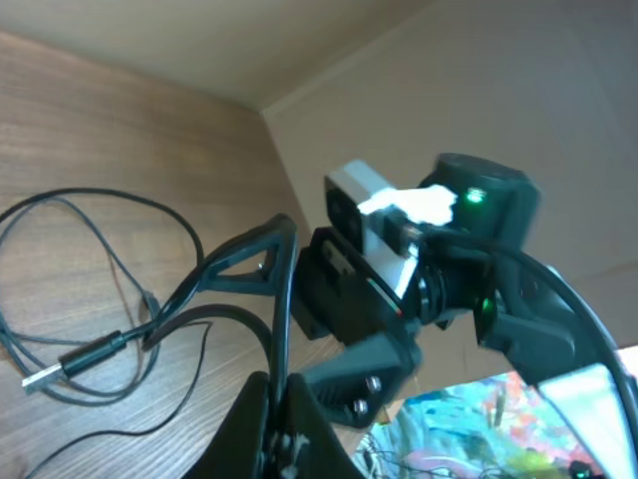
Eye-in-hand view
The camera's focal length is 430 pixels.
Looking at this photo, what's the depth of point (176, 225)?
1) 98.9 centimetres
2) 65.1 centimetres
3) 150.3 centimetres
2
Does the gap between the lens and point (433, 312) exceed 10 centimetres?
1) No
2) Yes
2
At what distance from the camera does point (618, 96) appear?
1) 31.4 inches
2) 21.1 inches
1
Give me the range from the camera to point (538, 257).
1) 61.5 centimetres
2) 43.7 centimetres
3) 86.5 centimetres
3
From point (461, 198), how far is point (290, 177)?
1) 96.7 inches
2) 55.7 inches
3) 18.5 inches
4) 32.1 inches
4
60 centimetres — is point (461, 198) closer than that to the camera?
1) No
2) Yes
2
